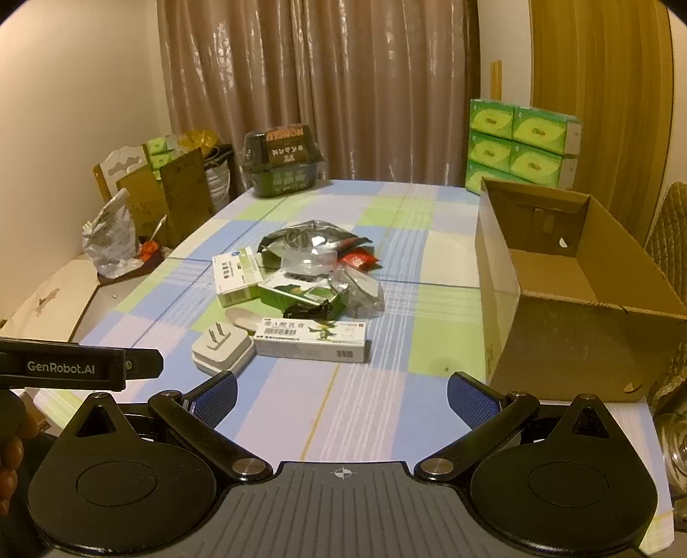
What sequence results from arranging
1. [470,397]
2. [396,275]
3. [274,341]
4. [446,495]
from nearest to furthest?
[446,495]
[470,397]
[274,341]
[396,275]

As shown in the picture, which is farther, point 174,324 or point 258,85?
point 258,85

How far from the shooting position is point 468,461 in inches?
2.20

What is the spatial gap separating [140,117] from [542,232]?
7.122 feet

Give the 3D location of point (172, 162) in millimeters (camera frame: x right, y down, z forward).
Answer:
(-714, -573, 1144)

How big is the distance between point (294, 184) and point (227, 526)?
820 mm

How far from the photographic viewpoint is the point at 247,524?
0.130 feet

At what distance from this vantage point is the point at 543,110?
0.483 meters

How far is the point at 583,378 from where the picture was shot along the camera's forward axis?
0.244 m

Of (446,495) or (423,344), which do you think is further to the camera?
(423,344)

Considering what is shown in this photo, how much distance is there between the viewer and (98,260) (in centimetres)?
98.8

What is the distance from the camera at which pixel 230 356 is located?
0.330m

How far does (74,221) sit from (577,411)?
196.5 cm

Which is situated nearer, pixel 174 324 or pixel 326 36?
pixel 174 324

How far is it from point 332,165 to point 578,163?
1.264m

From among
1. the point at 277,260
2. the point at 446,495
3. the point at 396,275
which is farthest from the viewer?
the point at 277,260

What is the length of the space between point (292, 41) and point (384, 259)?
1.450 m

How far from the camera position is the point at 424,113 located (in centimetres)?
136.7

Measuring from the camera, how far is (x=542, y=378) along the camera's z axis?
0.261m

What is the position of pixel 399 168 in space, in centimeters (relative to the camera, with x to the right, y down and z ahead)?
(30.8, -68.1, 159.7)

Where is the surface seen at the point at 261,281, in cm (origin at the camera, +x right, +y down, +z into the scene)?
(-11.4, -2.3, 44.9)

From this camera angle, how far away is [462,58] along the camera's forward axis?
1123 mm

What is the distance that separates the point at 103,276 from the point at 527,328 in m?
1.330
